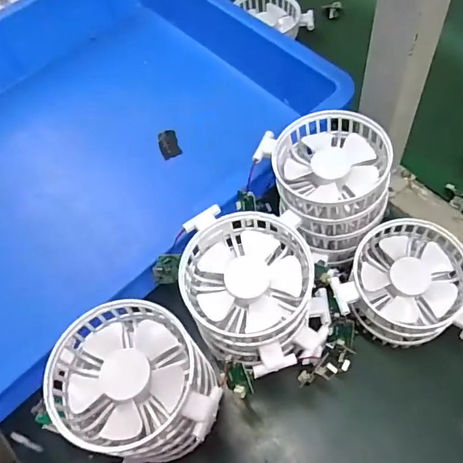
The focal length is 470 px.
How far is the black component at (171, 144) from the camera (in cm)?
52.9
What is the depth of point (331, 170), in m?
0.360
